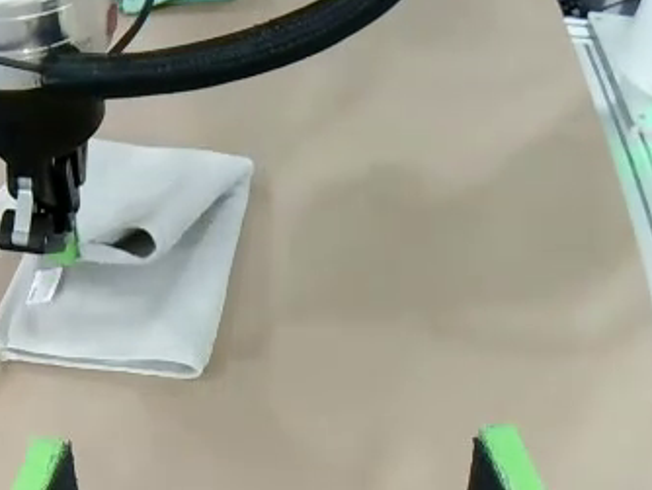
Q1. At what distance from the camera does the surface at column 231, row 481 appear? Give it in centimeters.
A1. 42.8 cm

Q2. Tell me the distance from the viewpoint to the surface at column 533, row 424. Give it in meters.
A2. 0.454 m

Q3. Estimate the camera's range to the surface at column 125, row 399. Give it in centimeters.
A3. 46.1 cm

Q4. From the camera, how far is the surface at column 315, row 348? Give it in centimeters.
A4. 48.9 cm

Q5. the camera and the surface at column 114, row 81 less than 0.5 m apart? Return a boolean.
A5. true

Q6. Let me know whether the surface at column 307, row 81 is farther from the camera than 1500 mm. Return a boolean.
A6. false

